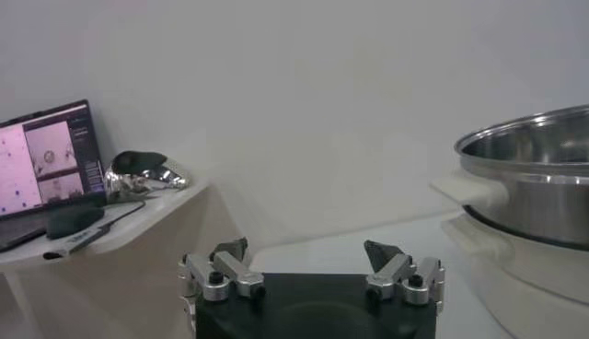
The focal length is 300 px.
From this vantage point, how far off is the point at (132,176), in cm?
66.5 cm
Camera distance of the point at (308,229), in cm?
73.6 cm
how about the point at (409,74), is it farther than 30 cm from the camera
Yes
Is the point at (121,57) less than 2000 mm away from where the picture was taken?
Yes
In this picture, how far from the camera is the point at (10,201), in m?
0.768 m
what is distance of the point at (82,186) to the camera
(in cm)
73.5 cm
